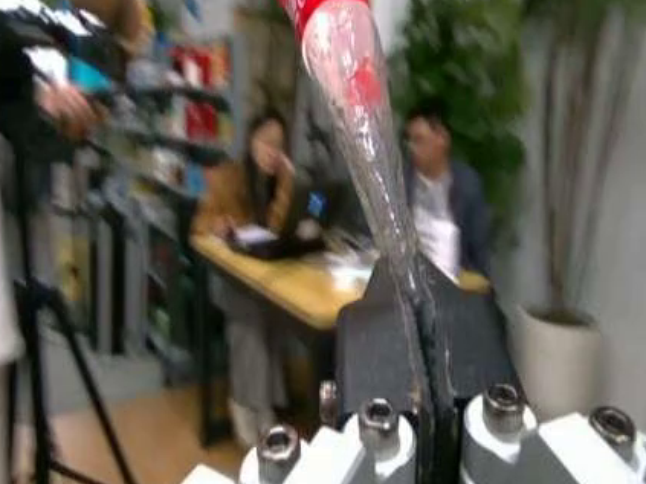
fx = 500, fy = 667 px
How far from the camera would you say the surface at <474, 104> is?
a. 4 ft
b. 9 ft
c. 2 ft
b
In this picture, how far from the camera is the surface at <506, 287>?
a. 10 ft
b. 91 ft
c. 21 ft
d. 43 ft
a
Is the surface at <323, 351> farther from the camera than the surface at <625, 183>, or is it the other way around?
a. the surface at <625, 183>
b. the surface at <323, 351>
a
